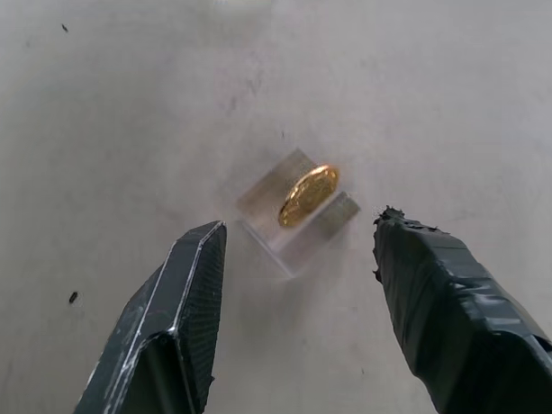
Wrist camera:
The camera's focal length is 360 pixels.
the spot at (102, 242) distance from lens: 0.12 metres.
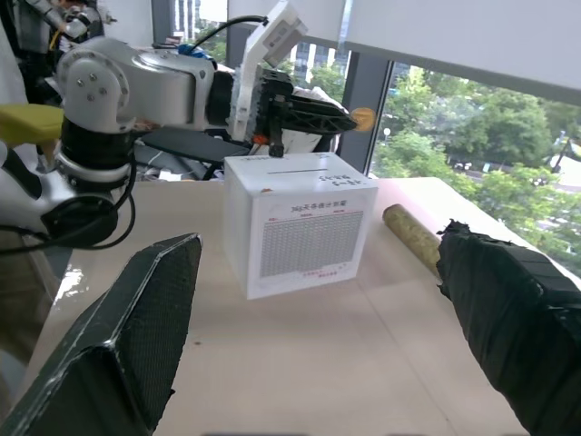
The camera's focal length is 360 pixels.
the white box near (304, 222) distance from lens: 0.42 metres.
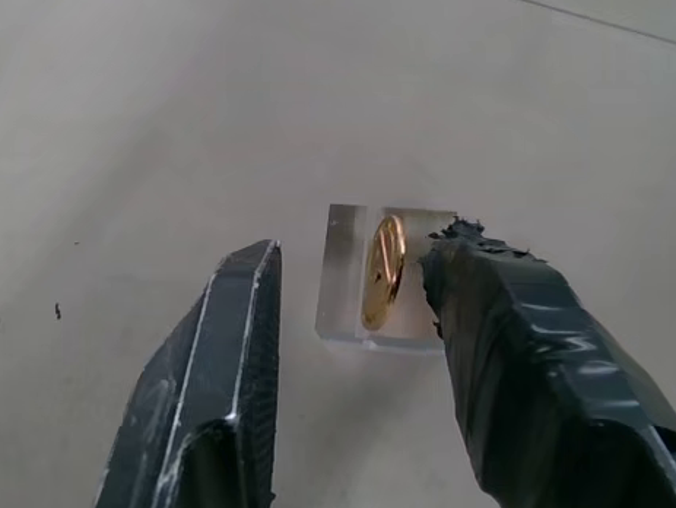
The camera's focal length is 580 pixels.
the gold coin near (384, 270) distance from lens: 0.11 metres.
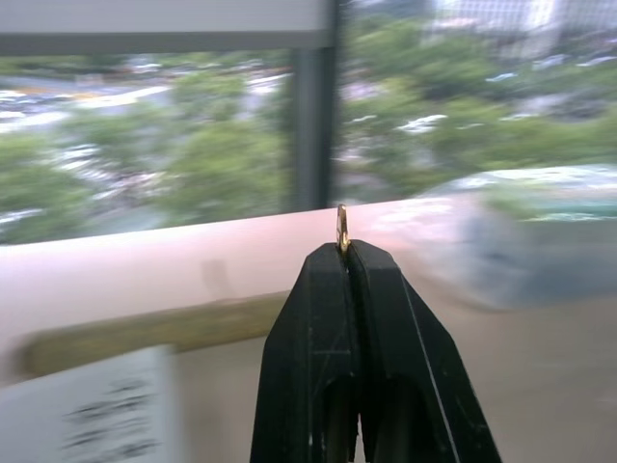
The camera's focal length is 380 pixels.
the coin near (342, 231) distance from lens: 0.11 metres.
